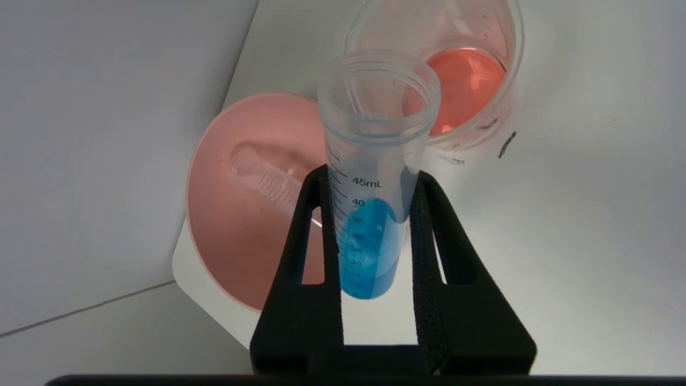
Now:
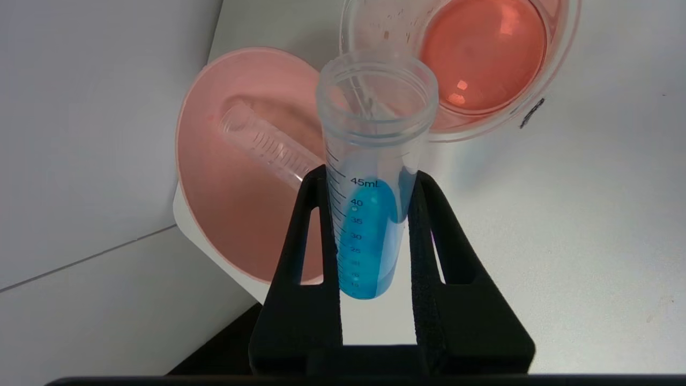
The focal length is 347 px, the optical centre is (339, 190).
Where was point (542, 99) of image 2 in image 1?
[514, 133]
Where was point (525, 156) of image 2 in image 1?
[505, 182]
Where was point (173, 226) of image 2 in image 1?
[171, 282]
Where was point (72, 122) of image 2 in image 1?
[93, 166]
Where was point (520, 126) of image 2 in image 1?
[498, 156]
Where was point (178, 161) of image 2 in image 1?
[188, 200]
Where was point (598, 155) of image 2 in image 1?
[569, 177]
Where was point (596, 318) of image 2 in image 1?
[597, 337]
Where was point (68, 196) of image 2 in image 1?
[77, 239]
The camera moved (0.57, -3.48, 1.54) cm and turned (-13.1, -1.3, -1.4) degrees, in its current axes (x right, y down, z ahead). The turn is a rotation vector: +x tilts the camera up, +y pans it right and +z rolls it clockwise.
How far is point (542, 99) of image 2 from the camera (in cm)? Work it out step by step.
Match in image 1: (514, 133)
Lens distortion: small
Without the rotation = (514, 133) rotated by (13.1, 1.3, 1.4) degrees = (539, 50)
Parallax in y = 50 - 99 = -49 px
Pixels from centre = 50 - 190 = -140 px
Depth = (focal length * move down - pixels from centre * move ahead) / parallax = (347 * (-3.48) - (-140) * 1.54) / (-49) = (-1207.56 - (-215.6)) / (-49) = -991.96 / (-49) = 20.2 cm
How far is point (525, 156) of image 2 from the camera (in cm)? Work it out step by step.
Match in image 1: (505, 182)
Lens distortion: small
Without the rotation = (505, 182) rotated by (13.1, 1.3, 1.4) degrees = (521, 105)
Parallax in y = 105 - 156 = -51 px
Pixels from centre = 105 - 190 = -85 px
Depth = (focal length * move down - pixels from centre * move ahead) / parallax = (347 * (-3.48) - (-85) * 1.54) / (-51) = (-1207.56 - (-130.9)) / (-51) = -1076.66 / (-51) = 21.1 cm
